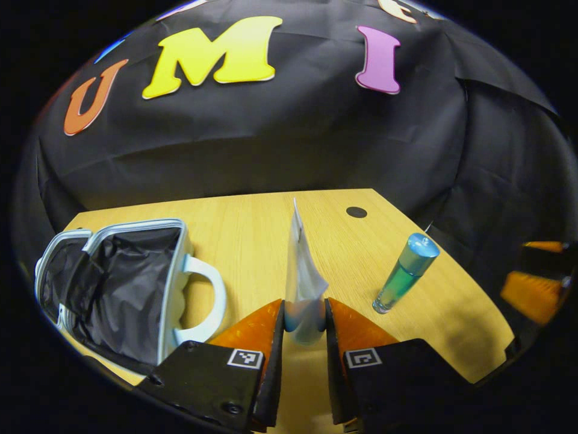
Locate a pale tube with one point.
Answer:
[302,283]

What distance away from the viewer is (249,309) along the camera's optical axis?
0.741 ft

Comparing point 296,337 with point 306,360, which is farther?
point 306,360

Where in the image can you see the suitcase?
[123, 289]

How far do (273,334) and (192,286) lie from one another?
0.22 m

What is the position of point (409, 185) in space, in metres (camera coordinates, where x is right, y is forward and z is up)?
(0.416, 0.562, 0.125)

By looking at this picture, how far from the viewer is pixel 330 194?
1.702 ft

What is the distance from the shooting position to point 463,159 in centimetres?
40.9

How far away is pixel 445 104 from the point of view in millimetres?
360

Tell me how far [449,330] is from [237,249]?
0.39 meters

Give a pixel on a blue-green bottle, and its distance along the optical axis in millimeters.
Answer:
[406,274], 155 millimeters

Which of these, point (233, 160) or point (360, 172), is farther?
point (360, 172)

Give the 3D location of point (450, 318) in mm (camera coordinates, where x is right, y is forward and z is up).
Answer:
(251, 178, -186)

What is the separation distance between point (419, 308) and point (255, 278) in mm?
262

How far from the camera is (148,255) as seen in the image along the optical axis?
284mm

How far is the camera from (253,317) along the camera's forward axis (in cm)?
10.6

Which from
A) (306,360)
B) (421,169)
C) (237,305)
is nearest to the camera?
(306,360)

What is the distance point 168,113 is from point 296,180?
1.330 feet

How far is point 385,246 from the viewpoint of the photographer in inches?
13.36

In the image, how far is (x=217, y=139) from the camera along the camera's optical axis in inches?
15.82
